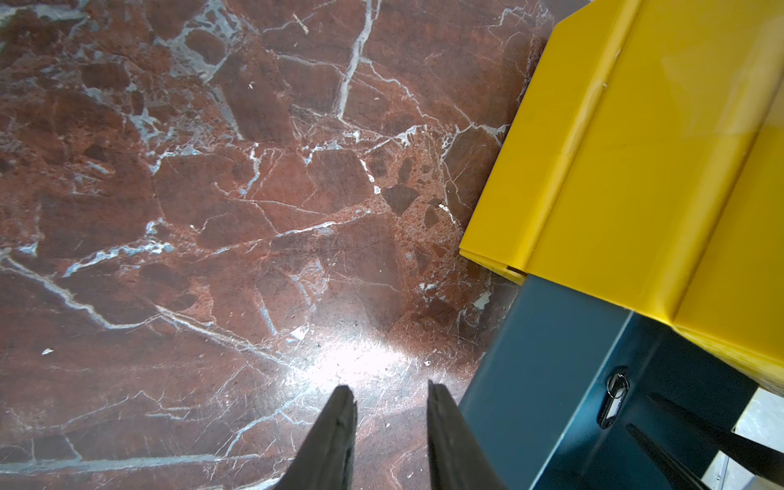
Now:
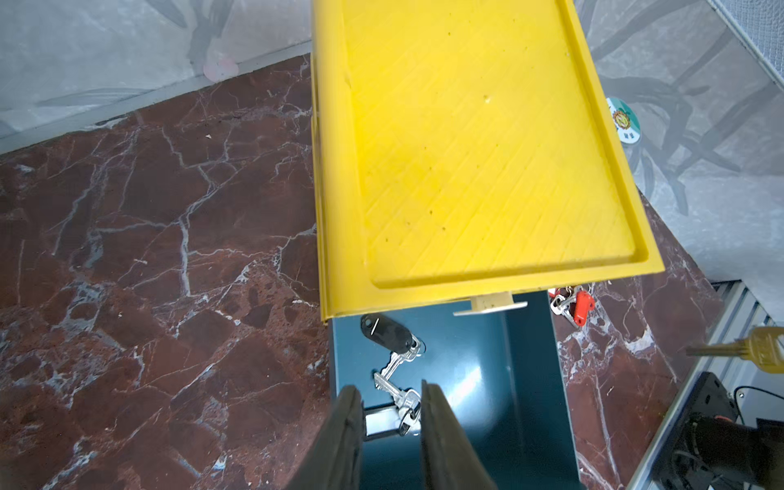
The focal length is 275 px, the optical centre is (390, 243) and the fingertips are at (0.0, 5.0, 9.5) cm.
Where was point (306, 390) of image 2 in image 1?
[407, 307]
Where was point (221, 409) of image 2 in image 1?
[321, 278]
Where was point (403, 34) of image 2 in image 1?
out of view
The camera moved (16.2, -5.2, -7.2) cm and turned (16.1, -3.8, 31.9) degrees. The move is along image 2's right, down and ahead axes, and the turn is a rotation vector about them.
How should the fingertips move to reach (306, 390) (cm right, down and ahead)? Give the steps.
Match in image 1: (407, 307)
Lens distortion: small
Corrected for the turn = (407, 307) rotated by (-16.1, 3.8, -31.9) degrees = (485, 366)
Shift in x = 485 - 306 = 179 px
Pixels from centre = 485 - 390 = 95 px
Depth = (focal length * move right - pixels from centre * move ahead) / shift = (275 * 16.2 - 95 * (-7.2)) / 179 = (4455 - (-684)) / 179 = 5139 / 179 = 28.7 cm
Right of the camera: about -8.7 cm
Down from the camera: about 14.4 cm
Offset = (right, down, depth) - fingertips = (-8.7, 14.4, 28.7) - (0.0, 5.0, 9.5) = (-8.7, 9.4, 19.2) cm
Between the fingers? no
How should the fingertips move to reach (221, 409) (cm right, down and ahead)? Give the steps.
Match in image 1: (321, 278)
Lens distortion: small
Corrected for the turn = (321, 278) rotated by (-16.1, 3.8, -31.9) degrees = (387, 387)
Shift in x = 387 - 221 = 166 px
Pixels from centre = 387 - 390 = -3 px
Depth = (focal length * move right - pixels from centre * move ahead) / shift = (275 * 16.2 - (-3) * (-7.2)) / 166 = (4455 - 21.6) / 166 = 4433.4 / 166 = 26.7 cm
Right of the camera: about -16.5 cm
Down from the camera: about 15.1 cm
Offset = (right, down, depth) - fingertips = (-16.5, 15.1, 26.7) - (0.0, 5.0, 9.5) = (-16.5, 10.1, 17.2) cm
Between the fingers? no
